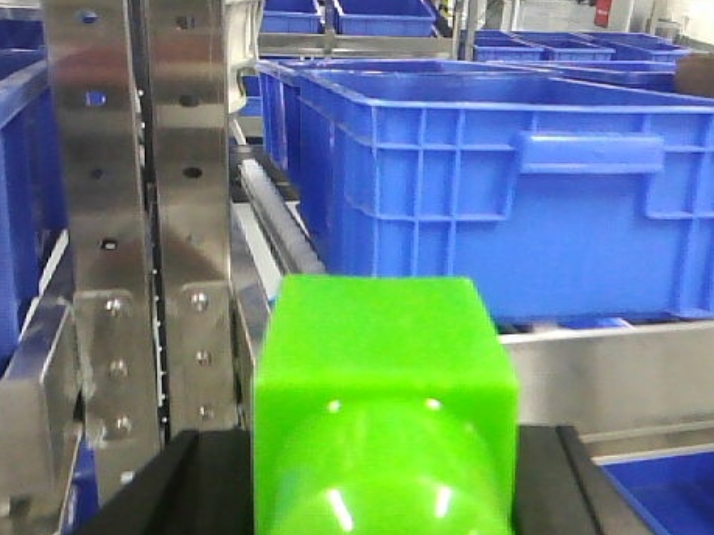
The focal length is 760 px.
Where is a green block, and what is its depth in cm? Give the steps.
Position in the image: (386, 386)
Edges: (252, 471), (515, 471)
Size in the image = 515 − 252 = 263 px
True size ≈ 3.0 cm
Distance = focal length × true size ÷ size in the image = 760 × 3.0 ÷ 263 = 8.7 cm
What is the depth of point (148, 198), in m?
0.520
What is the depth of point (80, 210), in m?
0.504
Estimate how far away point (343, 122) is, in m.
0.590
